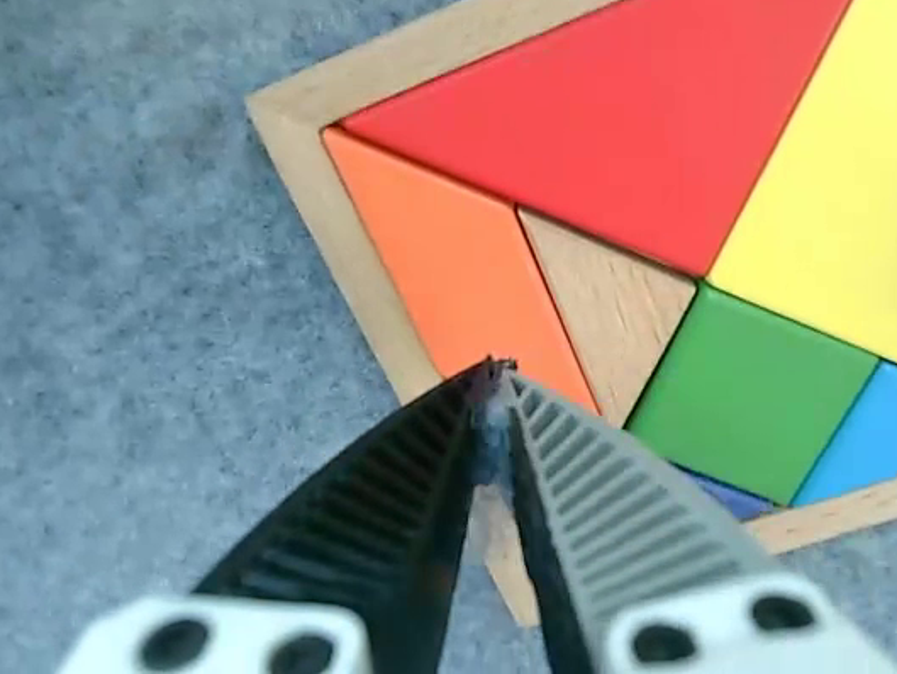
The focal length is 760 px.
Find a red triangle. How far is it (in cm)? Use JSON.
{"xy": [631, 123], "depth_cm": 12.9}
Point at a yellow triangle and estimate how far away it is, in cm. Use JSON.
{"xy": [865, 236], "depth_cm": 13.2}
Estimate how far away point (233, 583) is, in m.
0.080
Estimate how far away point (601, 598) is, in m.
0.080
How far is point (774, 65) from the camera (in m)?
0.125
